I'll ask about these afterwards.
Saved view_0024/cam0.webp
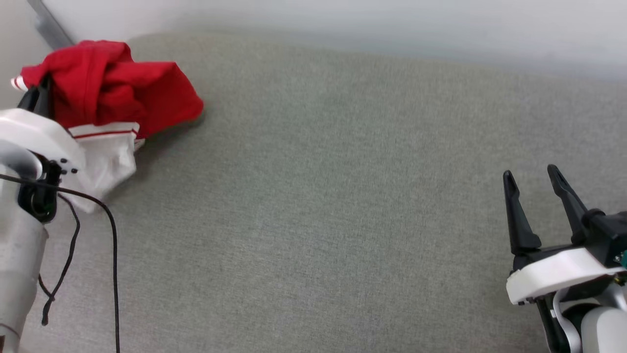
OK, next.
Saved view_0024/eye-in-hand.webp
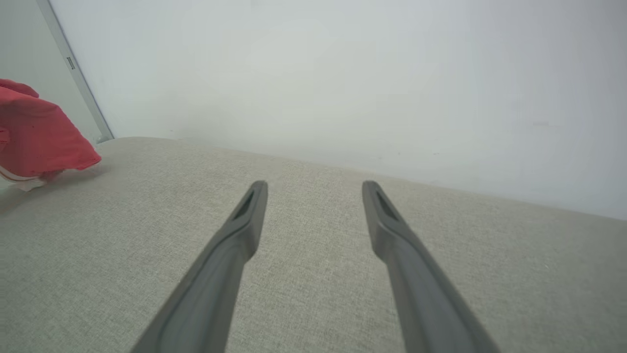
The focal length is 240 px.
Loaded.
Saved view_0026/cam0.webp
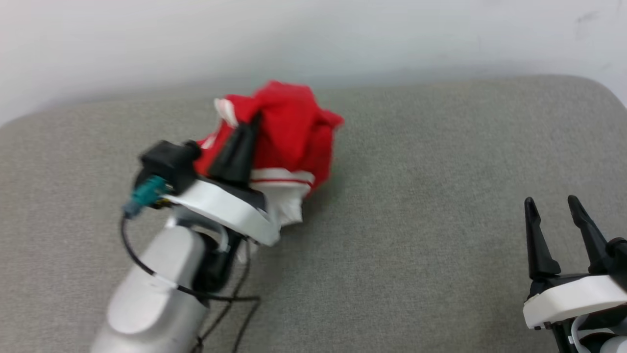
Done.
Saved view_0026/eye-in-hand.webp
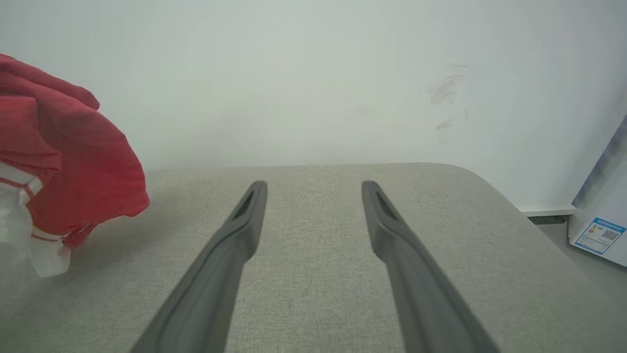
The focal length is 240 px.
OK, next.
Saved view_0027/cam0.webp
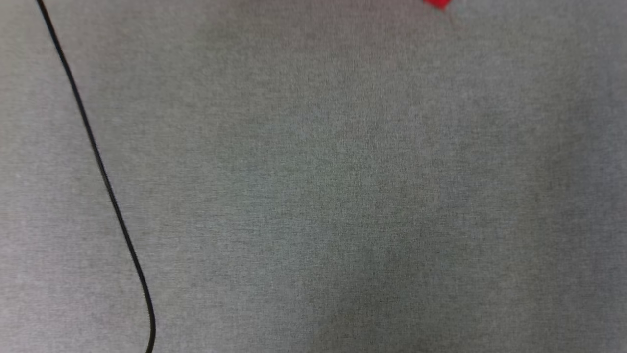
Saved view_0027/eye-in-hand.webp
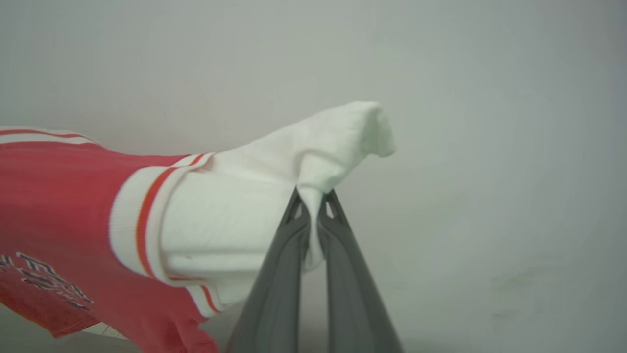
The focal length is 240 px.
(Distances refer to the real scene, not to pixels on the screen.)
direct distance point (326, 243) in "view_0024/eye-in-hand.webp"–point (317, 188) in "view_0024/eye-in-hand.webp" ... 10.8cm
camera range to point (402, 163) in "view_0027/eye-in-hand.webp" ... 31.9cm
